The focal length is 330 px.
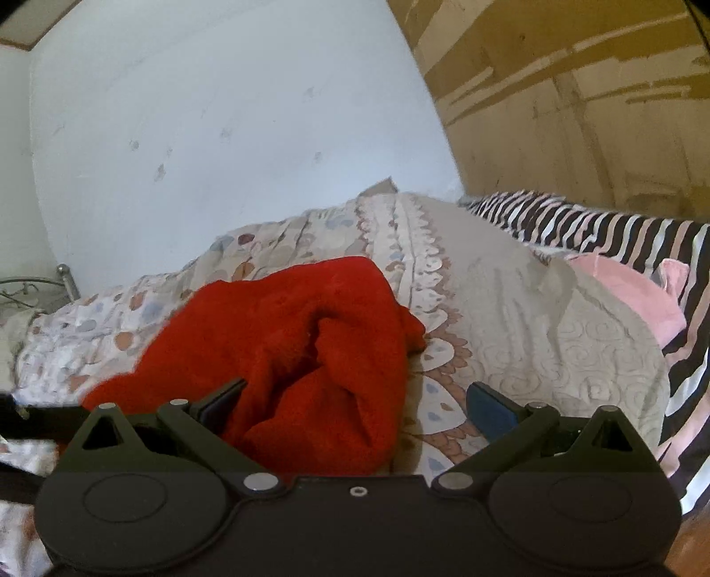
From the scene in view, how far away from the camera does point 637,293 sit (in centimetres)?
18.7

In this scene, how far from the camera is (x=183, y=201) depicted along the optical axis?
1.456 m

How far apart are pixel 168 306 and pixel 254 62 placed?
1365 mm

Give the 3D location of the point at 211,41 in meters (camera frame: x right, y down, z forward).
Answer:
(-0.777, -1.385, 1.196)

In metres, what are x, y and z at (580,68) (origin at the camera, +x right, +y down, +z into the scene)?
(0.484, -0.518, 0.459)

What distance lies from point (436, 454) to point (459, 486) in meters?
0.074

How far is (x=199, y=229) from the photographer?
1.509 m

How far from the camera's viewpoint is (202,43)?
119.1 cm

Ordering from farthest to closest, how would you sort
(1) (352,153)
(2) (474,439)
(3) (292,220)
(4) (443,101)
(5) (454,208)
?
(1) (352,153), (4) (443,101), (3) (292,220), (5) (454,208), (2) (474,439)

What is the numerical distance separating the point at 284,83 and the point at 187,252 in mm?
984

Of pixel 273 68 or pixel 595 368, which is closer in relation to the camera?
pixel 595 368

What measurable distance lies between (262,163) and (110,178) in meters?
0.937

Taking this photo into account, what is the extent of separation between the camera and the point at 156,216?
1464mm

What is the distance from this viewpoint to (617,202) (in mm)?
561

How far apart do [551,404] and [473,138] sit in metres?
1.323

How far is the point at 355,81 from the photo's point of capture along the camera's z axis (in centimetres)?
133.6

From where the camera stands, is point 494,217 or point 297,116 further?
point 297,116

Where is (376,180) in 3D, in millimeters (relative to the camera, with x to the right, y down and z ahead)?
(82, -592, 1495)

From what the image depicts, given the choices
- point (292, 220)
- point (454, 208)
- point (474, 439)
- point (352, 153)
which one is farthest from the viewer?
point (352, 153)

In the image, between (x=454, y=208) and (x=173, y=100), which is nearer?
(x=454, y=208)

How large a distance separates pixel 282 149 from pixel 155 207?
73.8 centimetres

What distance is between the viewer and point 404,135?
4.695ft

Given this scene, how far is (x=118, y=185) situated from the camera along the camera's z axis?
1386 mm
